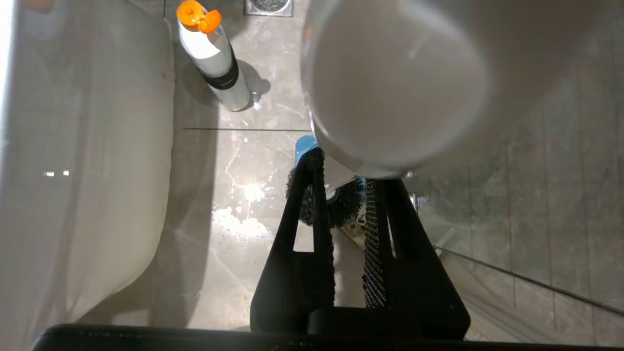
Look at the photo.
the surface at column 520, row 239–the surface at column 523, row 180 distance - 12 cm
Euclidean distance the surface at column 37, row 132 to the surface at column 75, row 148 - 6 cm
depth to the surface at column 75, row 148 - 29 cm
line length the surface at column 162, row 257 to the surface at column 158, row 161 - 19 cm
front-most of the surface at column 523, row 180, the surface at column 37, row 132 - the surface at column 37, row 132
